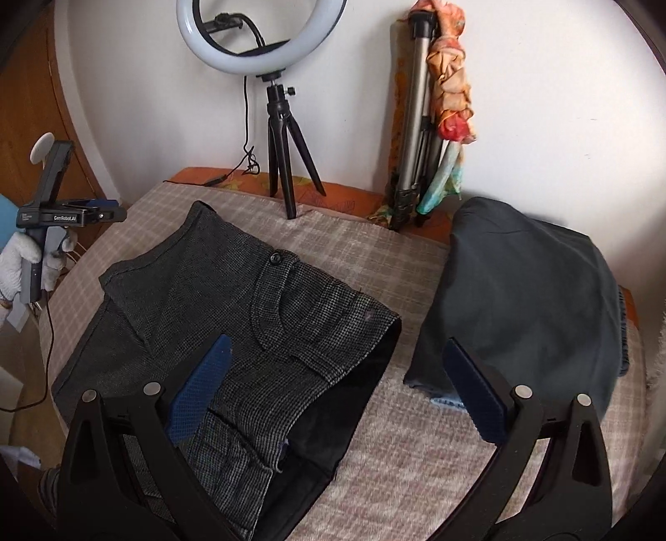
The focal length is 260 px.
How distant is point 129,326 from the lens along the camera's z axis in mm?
280

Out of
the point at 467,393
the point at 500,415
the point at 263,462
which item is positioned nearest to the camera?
the point at 500,415

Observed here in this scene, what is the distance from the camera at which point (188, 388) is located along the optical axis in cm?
6.7

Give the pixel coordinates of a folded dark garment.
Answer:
(529,291)

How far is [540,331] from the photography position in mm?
206

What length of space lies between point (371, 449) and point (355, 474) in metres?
0.032

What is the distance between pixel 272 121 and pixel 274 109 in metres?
0.020

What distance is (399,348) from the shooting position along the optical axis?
11.26 inches

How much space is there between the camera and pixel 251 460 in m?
0.175

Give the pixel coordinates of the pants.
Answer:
(267, 333)

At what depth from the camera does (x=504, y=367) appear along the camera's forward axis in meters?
0.194

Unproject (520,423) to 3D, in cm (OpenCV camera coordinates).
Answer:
(5.3, 4.4, 4.8)

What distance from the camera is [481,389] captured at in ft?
0.235

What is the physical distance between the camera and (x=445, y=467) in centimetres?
18.4

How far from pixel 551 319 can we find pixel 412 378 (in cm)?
18.0

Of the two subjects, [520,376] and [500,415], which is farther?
[520,376]

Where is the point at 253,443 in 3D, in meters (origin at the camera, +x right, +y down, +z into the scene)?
(-0.073, 0.159, 0.186)

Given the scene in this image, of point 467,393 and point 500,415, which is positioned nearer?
point 500,415

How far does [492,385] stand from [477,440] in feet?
0.707
